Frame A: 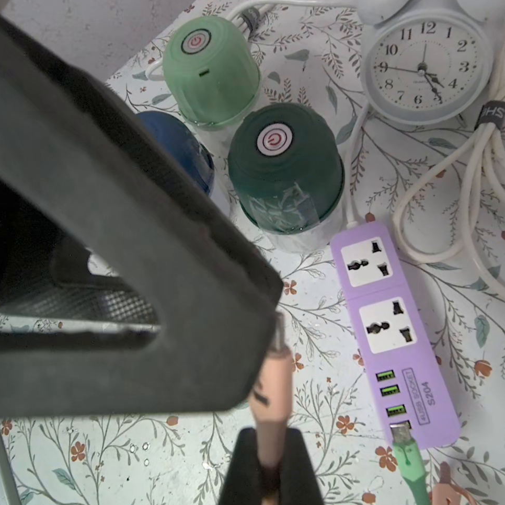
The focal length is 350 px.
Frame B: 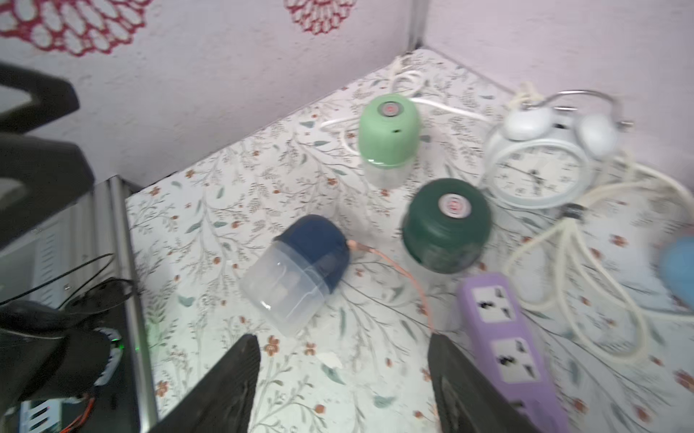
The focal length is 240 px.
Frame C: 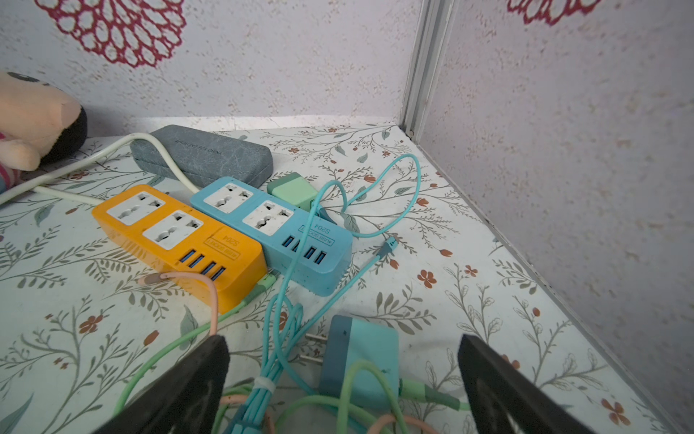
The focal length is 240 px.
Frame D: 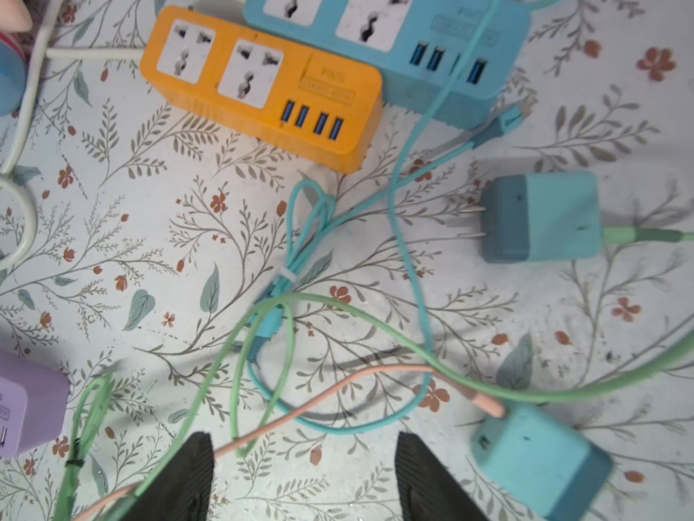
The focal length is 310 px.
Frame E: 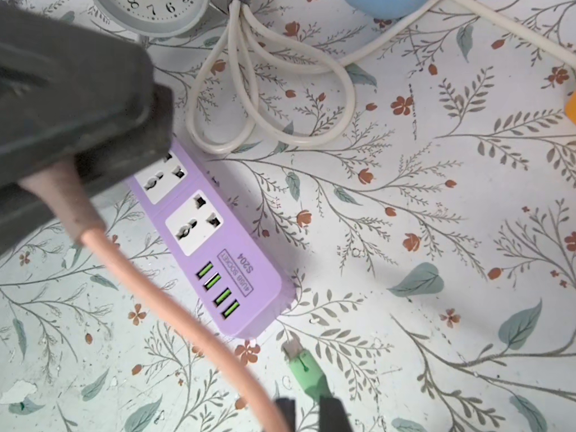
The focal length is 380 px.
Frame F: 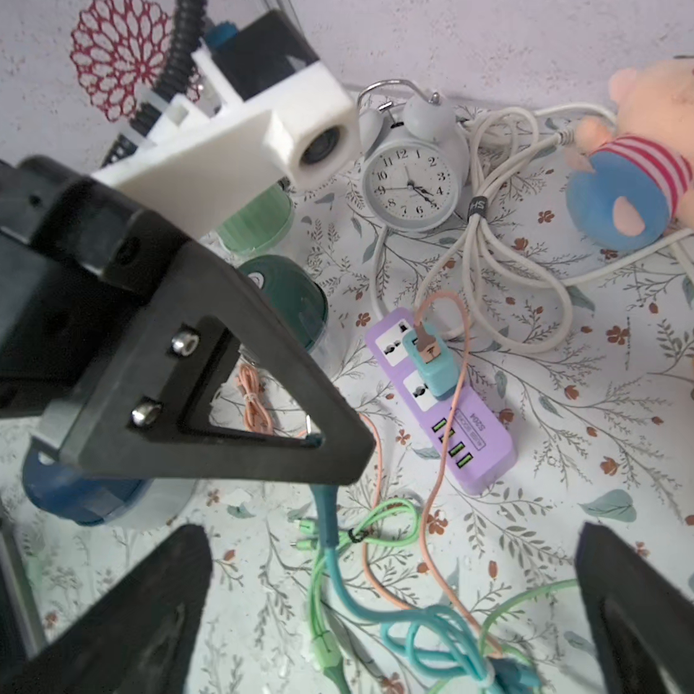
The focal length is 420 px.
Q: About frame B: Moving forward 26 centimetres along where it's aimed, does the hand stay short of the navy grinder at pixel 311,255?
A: No.
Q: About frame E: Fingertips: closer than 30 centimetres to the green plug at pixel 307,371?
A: Yes.
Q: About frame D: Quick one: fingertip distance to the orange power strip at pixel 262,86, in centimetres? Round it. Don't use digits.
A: Nineteen centimetres.
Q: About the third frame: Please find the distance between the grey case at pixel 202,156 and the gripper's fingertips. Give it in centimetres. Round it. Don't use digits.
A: Twenty-eight centimetres.
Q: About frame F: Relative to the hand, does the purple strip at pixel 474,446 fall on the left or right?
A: Right.
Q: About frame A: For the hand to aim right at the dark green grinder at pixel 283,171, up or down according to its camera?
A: Up.
